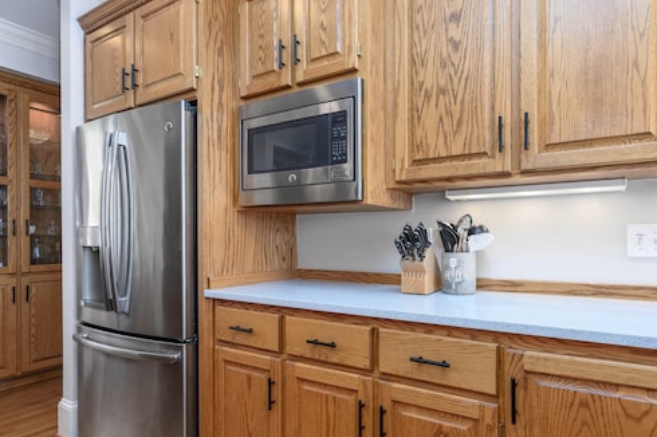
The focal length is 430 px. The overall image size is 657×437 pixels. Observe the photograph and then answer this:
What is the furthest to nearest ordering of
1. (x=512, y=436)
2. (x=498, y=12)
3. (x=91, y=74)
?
(x=91, y=74) → (x=498, y=12) → (x=512, y=436)

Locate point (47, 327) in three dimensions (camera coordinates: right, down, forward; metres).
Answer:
(-2.17, 0.85, 3.41)

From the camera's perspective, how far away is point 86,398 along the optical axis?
88.4 inches

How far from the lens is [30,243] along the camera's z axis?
11.1ft

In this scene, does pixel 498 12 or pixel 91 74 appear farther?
pixel 91 74

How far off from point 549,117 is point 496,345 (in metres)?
0.77

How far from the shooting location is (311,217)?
234 cm

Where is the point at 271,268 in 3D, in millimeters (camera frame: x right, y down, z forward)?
(-292, 264, 2237)

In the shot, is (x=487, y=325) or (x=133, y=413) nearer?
(x=487, y=325)

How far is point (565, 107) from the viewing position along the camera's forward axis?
1379 mm

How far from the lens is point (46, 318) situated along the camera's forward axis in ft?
11.2

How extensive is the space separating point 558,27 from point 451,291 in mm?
979

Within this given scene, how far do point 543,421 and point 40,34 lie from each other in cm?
393

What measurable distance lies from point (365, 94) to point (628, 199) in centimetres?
104

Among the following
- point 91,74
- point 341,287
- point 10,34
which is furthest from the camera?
point 10,34

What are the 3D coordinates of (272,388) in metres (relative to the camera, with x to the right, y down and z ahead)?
(-0.21, 0.66, 1.64)

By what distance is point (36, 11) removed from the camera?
2993mm

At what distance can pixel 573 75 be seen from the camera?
1.37 m

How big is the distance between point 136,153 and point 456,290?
156cm

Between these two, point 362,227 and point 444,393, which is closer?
point 444,393

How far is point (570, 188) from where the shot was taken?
1553 mm

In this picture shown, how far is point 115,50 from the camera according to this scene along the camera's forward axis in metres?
2.35

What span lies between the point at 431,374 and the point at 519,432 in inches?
11.1
